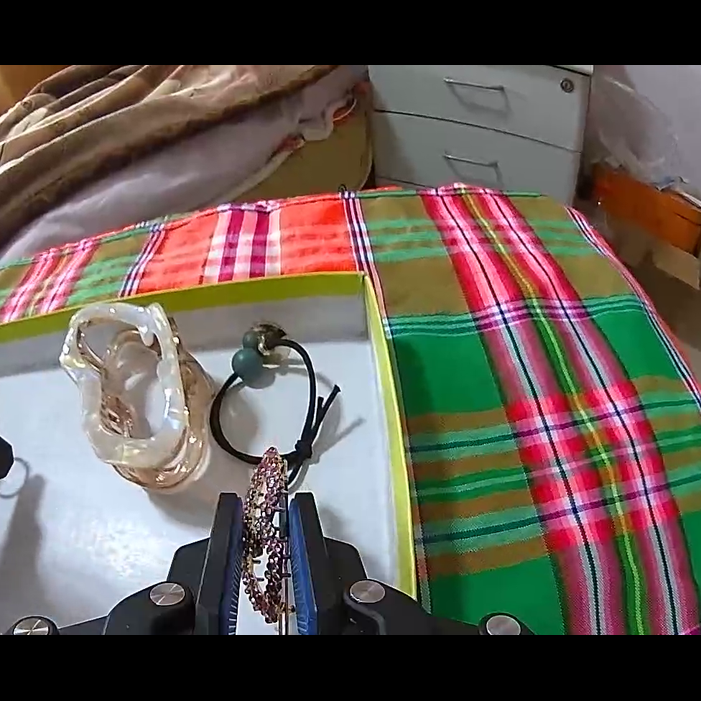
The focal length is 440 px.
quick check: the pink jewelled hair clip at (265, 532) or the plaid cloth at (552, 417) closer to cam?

pink jewelled hair clip

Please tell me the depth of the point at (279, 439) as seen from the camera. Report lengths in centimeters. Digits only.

16

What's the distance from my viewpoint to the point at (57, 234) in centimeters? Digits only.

41

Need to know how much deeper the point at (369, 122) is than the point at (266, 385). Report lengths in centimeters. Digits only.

59

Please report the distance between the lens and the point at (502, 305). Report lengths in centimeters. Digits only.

21

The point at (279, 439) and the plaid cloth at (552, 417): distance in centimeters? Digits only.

11

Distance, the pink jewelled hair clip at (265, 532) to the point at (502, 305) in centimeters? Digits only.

16

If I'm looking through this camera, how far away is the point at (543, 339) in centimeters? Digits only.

20

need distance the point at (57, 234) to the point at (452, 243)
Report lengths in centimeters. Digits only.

43

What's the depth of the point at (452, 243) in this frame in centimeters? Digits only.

25

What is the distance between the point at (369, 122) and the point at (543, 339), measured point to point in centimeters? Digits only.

72

